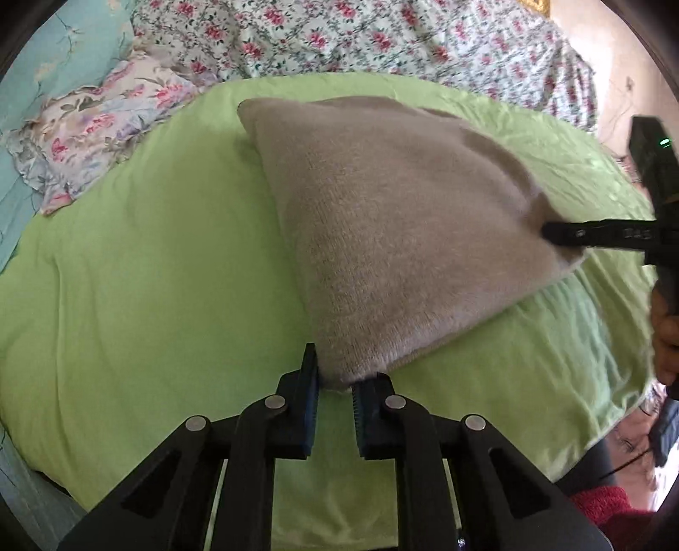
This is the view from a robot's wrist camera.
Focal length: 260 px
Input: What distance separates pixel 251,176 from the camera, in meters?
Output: 0.236 meters
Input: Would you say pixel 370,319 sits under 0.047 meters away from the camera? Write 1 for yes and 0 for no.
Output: 0
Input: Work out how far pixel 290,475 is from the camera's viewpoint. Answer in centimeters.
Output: 9.8 centimeters
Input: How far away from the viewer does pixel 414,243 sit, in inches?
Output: 4.7 inches
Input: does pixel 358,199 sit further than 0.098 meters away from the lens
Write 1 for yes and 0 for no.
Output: 1
